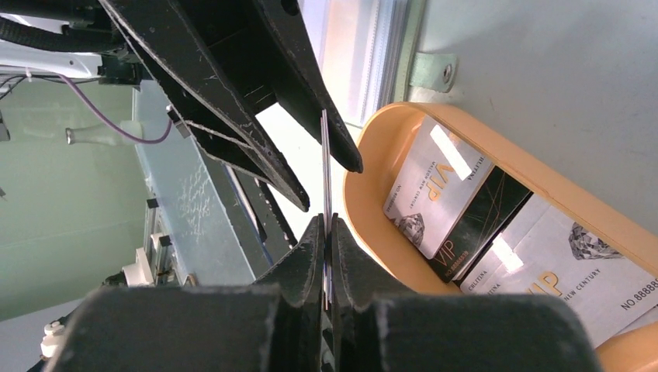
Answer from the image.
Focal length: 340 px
(1) How far off is the yellow tray @ (629, 352) from the hand's fingertips?
[1] 10 centimetres
[2] 15 centimetres
Solution: 2
